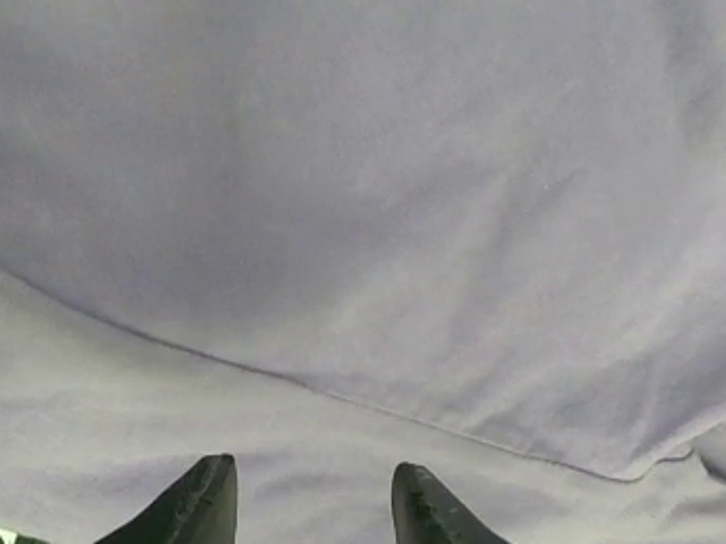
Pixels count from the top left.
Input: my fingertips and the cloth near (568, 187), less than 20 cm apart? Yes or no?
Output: Yes
